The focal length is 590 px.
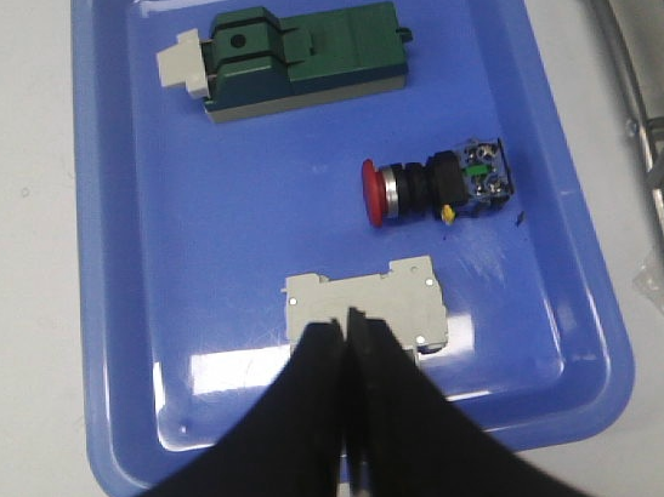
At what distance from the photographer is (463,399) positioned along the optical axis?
309mm

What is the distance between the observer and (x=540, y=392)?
304mm

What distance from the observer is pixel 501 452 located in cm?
7.1

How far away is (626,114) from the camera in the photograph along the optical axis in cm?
32.4

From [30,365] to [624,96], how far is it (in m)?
0.359

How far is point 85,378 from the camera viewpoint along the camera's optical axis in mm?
304

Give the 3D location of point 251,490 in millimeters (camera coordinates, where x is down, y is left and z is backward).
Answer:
(25, 8, -64)

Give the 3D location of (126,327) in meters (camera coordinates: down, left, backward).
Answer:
(0.042, 0.108, -0.319)

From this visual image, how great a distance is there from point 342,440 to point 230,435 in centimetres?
3.4

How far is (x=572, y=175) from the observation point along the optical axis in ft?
0.996

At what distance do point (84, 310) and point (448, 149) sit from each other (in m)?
0.217

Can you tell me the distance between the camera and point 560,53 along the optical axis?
0.356m

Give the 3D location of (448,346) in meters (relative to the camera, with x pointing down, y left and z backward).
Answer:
(0.052, -0.062, -0.317)

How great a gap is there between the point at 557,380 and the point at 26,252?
30.4 centimetres

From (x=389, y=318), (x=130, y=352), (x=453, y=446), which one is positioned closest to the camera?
(x=453, y=446)

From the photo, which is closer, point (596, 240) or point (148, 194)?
point (596, 240)

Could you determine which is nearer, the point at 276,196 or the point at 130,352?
the point at 130,352

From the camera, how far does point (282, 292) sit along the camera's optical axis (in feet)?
1.088

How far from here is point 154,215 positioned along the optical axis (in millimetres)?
349

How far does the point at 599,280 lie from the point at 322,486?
25.4cm

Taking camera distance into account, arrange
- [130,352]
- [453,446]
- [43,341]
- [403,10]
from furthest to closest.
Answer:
[403,10] → [43,341] → [130,352] → [453,446]

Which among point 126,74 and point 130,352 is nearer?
point 130,352

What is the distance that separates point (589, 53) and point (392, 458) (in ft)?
1.150
